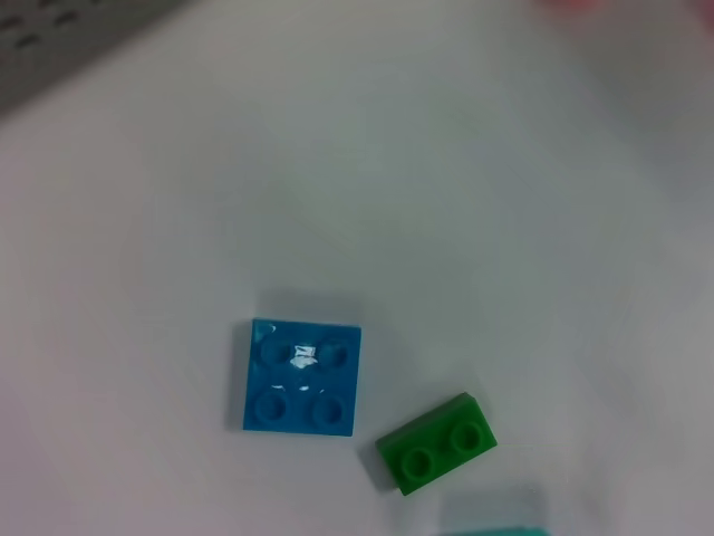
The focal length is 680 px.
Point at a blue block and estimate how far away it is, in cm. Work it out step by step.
Position in the image: (302, 376)
Opposite edges: (297, 433), (305, 321)
Apparent size = sqrt((305 - 297)**2 + (433 - 321)**2) = 112 px
Real size ~ 3.1 cm
Distance from the camera = focal length * real size / apparent size = 680 * 3.1 / 112 = 18.8 cm
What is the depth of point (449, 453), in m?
0.194
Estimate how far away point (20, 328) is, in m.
0.191
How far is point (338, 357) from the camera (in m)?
0.192
